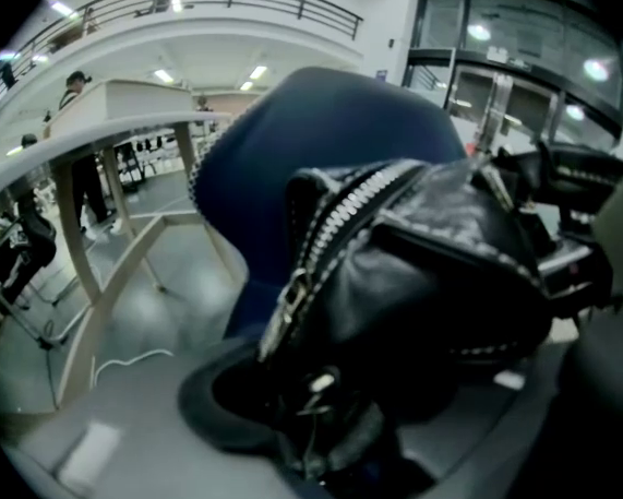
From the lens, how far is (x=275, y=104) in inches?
6.86

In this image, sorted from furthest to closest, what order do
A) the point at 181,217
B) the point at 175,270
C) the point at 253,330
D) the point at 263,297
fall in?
the point at 175,270 > the point at 181,217 > the point at 263,297 > the point at 253,330

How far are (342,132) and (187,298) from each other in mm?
968

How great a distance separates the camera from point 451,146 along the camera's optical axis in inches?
7.13

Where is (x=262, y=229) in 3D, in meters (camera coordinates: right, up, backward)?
(-0.077, 0.031, -0.252)

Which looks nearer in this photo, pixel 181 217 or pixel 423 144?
pixel 423 144

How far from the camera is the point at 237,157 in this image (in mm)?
188

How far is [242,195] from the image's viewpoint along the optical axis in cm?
21.1

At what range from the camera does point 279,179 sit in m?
0.207

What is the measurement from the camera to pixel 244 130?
0.588 feet

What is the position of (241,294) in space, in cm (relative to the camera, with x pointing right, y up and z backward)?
(-14.8, -9.4, -32.9)

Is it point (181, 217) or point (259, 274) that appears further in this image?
point (181, 217)

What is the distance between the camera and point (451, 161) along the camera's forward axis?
0.613ft

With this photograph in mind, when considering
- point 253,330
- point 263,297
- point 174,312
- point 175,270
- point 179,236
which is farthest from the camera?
point 179,236

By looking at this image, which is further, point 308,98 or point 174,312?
point 174,312

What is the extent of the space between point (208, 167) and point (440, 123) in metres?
0.335

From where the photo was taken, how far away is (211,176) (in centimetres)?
18.3

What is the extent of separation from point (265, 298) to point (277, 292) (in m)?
0.028

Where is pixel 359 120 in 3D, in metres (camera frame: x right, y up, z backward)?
(0.061, 0.169, -0.179)

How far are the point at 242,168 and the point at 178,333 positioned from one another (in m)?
0.809

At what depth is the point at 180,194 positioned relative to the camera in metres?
1.851

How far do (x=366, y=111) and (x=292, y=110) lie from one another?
9.6 centimetres

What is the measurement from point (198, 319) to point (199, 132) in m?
3.712
